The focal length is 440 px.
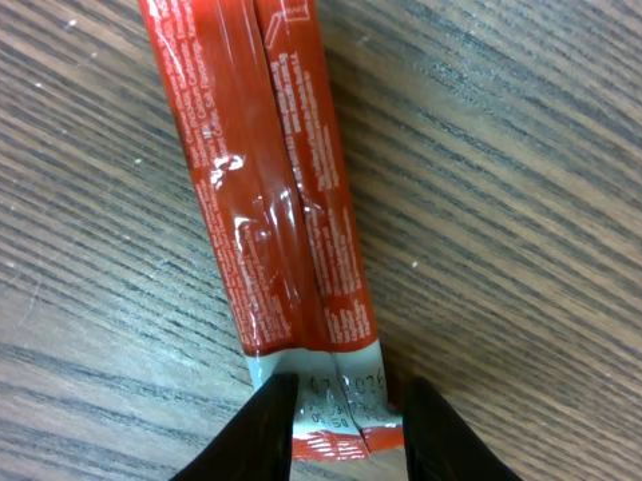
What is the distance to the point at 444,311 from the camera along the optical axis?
0.093 meters

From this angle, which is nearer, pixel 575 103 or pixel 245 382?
pixel 575 103

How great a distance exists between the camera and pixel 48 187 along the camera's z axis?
0.299 ft

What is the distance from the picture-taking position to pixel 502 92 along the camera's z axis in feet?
0.262

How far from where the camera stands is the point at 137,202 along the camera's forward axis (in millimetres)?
91

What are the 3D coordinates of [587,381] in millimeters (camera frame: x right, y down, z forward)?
(62, 33, 96)

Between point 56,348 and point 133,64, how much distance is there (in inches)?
2.55

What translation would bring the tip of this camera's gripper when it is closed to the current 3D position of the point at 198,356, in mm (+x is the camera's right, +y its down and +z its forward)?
(-34, -8, 5)

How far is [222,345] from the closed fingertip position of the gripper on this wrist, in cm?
3.1

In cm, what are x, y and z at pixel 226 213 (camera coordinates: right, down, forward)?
(-1.8, -0.5, 8.5)

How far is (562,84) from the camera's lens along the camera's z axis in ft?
0.258

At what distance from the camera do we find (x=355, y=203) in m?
0.088

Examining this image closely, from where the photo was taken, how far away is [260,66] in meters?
0.077

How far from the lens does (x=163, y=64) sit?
0.079 m

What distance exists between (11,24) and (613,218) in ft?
0.401

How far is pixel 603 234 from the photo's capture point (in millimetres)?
86

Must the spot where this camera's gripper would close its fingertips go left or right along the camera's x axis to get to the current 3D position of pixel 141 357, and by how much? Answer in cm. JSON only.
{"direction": "left", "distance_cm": 4.7}

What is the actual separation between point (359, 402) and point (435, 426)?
0.086 ft

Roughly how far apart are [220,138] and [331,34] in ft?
0.092

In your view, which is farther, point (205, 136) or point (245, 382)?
point (245, 382)

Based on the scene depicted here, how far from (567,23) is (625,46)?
12 mm

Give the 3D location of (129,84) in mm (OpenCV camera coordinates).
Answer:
(-36, -30, 84)

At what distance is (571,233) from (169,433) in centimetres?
10.3
